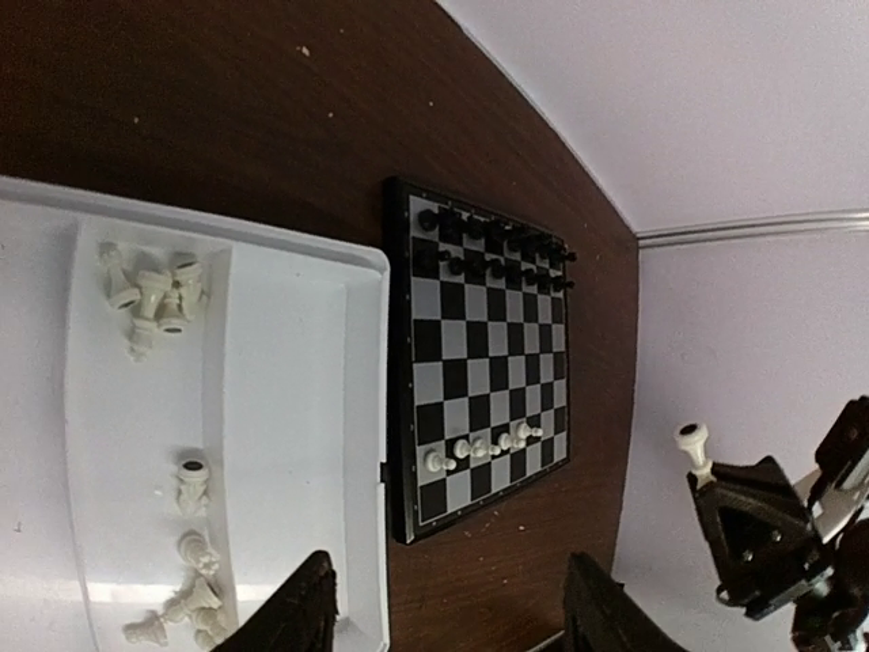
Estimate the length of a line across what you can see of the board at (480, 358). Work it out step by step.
Physical size: about 27.3 cm
Opposite edges: (478, 207), (482, 506)
Size in the image = sqrt((482 - 478)^2 + (506 - 207)^2) = 299 px
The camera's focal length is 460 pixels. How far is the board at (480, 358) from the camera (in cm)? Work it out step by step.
Distance from the camera = focal length * physical size / size in the image = 460 * 27.3 / 299 = 42.0 cm
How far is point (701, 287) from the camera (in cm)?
81.8
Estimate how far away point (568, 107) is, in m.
0.57
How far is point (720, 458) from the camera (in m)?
0.71
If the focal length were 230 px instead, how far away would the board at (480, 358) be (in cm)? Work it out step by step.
Distance from the camera = focal length * physical size / size in the image = 230 * 27.3 / 299 = 21.0 cm
